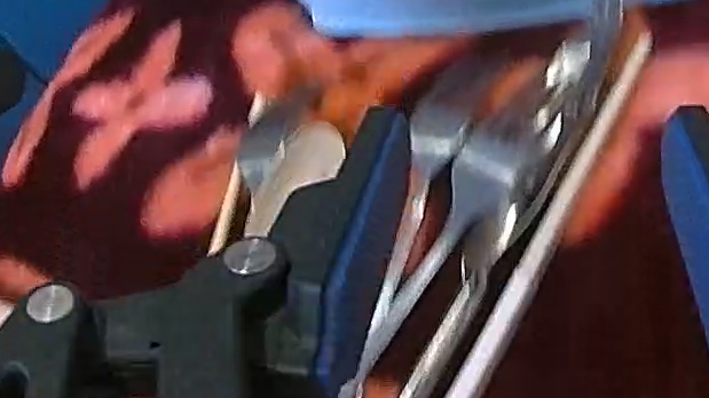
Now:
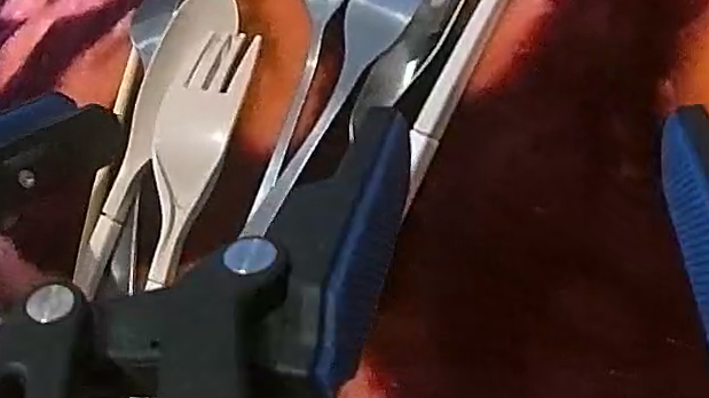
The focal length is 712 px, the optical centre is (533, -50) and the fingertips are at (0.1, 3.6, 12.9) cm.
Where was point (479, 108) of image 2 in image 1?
[571, 259]
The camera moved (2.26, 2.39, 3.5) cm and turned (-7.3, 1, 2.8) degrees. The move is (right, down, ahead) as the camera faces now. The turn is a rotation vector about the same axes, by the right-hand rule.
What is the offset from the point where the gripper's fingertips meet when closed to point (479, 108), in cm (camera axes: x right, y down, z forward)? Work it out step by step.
Match in image 1: (571, 259)
Lens distortion: large, but it has little effect on this depth
Corrected for the turn = (571, 259) rotated by (7.3, -1, -2.8) degrees = (569, 154)
Shift in x = 569 − 479 = 90 px
Pixels from centre = 569 − 533 = 36 px
Depth = (focal length × move right − pixels from centre × move ahead) ÷ shift = (712 × 2.26 − 36 × 3.5) ÷ 90 = (1609.12 − 126) ÷ 90 = 1483.12 ÷ 90 = 16.5 cm
Right of the camera = (x − centre x) × depth ÷ focal length = (479 − 533) × 16.5 ÷ 712 = -1.3 cm
Down from the camera = (y − centre y) × depth ÷ focal length = (108 − (-50)) × 16.5 ÷ 712 = 3.7 cm
From the fingertips = (right, down, depth) − fingertips = (-1.3, 3.7, 16.5) − (0.1, 3.6, 12.9) = (-1.4, 0.1, 3.6) cm
Between the fingers? no
